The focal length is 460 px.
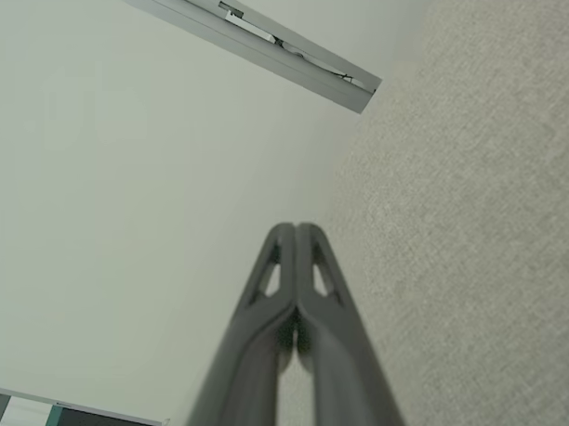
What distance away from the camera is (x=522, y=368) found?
0.515 ft

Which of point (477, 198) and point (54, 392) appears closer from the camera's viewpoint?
point (477, 198)

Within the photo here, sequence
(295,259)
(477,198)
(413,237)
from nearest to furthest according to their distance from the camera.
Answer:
1. (295,259)
2. (477,198)
3. (413,237)

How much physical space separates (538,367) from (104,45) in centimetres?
66.5

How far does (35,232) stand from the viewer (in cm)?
82.4

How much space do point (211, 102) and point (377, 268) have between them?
50.7cm

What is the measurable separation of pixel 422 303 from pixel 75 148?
66.7cm

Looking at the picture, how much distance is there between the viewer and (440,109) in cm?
26.6

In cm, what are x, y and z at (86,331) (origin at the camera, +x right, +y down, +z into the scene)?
(-41.9, 25.1, 97.7)

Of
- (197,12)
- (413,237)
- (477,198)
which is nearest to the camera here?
(477,198)

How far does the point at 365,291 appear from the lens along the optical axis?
0.264 meters

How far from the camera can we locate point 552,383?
5.72 inches

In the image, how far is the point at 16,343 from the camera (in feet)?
3.261

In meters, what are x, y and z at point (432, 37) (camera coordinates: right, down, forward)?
(0.105, -0.125, 0.320)

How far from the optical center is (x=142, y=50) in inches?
25.69

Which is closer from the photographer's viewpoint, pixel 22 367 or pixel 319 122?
pixel 319 122

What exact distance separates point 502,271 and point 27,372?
1.156m

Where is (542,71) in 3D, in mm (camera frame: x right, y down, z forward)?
(115, -63, 198)

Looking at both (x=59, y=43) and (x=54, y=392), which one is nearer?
(x=59, y=43)

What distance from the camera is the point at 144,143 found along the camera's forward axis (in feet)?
2.401

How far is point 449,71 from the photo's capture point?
0.273 metres

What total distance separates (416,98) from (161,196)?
57.2 cm

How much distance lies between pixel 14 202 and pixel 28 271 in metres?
0.158
